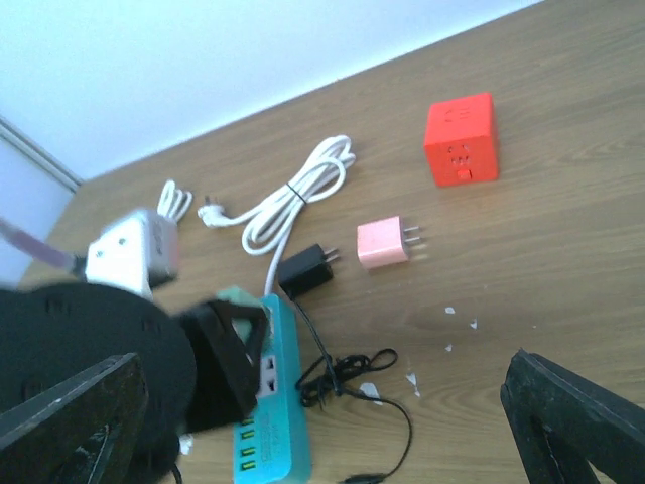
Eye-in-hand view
Looking at the image, how far left or right of the fingertips is the red cube at pixel x=460, y=145?
right by 12 cm
How much higher or lower than the tool line is the teal power strip at pixel x=272, y=449, as seen by the wrist camera?
down by 19 cm
sideways move needed to align with the plug at pixel x=305, y=271?
left by 2 cm
